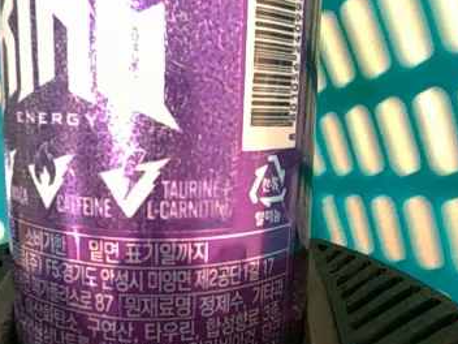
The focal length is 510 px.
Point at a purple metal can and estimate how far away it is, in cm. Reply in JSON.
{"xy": [156, 192], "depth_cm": 7.7}
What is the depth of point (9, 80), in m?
0.083
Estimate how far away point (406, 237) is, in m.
0.182
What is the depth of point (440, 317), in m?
0.088
